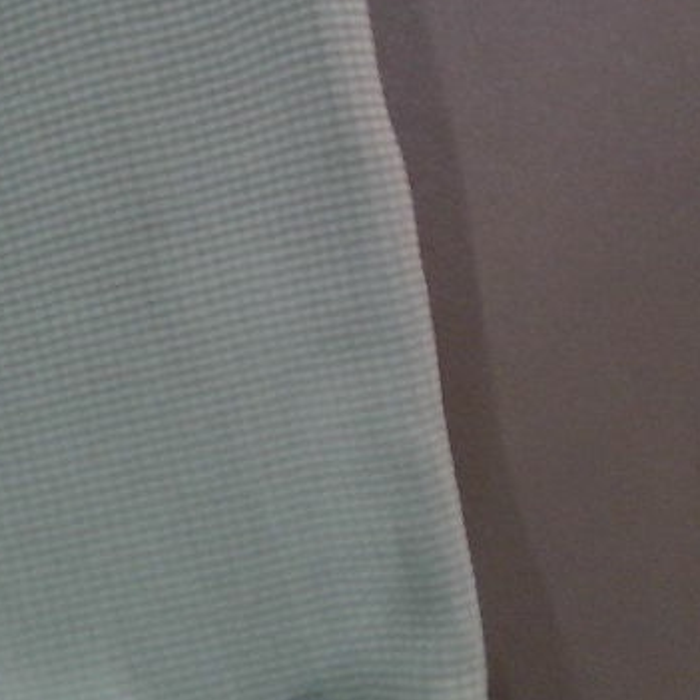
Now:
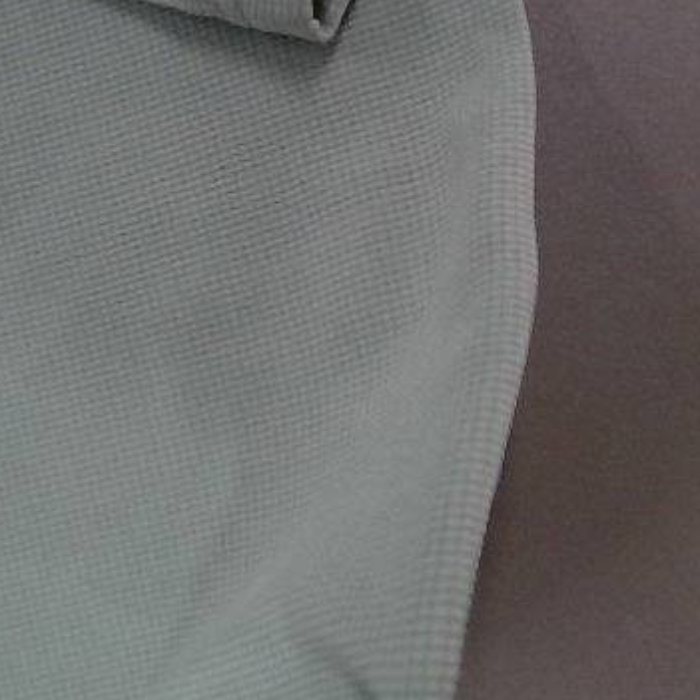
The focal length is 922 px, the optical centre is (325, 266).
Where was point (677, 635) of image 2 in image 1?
[517, 653]
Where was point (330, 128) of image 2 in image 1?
out of view
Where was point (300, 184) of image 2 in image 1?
[1, 13]
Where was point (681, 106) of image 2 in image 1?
out of view
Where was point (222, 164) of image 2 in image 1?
out of view
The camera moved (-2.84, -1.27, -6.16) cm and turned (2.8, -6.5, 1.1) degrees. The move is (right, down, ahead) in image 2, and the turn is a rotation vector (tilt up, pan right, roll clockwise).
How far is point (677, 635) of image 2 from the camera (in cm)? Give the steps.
Match in image 1: (517, 653)
Lens distortion: small
Without the rotation = (517, 653) rotated by (-2.8, 6.5, -1.1) degrees = (643, 716)
Shift in y = 716 − 635 = 81 px
Pixels from centre = 716 − 266 = 450 px
Depth = (focal length × move down − pixels from centre × move ahead) ÷ shift = (922 × (-1.27) − 450 × (-6.16)) ÷ 81 = (-1170.94 − (-2772)) ÷ 81 = 1601.06 ÷ 81 = 19.8 cm
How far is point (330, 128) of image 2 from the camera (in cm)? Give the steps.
Match in image 1: out of view, so can't triangulate
Depth ≈ 21.0 cm
